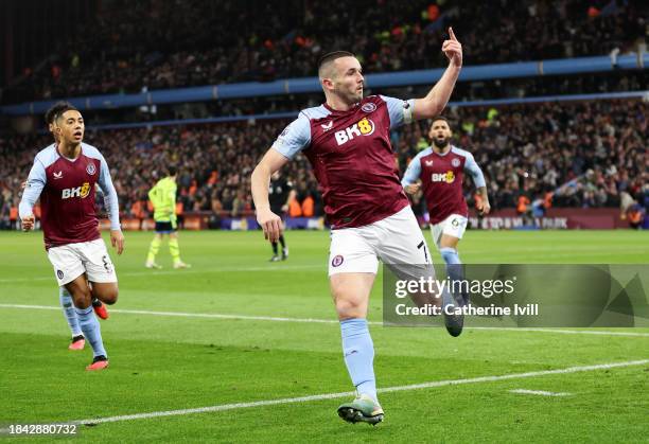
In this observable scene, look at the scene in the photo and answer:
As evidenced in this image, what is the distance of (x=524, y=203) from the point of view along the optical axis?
1818 inches

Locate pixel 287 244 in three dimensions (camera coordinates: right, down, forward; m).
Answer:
(-1.19, 0.72, 35.81)

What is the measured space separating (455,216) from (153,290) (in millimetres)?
6525

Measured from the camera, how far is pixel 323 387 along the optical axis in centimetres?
893

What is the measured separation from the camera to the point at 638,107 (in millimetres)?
51250

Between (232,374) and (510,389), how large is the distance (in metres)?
2.51

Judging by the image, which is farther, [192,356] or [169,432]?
[192,356]

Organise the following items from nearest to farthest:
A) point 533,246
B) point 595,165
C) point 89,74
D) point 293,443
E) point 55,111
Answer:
1. point 293,443
2. point 55,111
3. point 533,246
4. point 595,165
5. point 89,74

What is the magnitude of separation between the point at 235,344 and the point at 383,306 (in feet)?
14.8

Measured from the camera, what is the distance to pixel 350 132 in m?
7.64

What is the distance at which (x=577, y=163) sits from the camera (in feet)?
159

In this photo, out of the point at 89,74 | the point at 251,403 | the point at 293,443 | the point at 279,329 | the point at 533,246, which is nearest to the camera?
the point at 293,443

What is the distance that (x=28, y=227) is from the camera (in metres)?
10.0

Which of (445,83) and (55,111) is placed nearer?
(445,83)

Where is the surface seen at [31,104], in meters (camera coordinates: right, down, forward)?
(-20.23, -8.12, 76.25)

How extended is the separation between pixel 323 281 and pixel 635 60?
3481cm

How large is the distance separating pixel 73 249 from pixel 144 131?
212 ft

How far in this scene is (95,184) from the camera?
10984mm

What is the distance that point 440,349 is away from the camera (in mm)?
11273

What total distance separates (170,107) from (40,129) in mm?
12393

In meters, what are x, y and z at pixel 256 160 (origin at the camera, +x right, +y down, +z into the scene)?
(-3.83, -3.44, 61.81)

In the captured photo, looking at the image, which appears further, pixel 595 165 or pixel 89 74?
pixel 89 74

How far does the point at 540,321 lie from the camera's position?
1383 centimetres
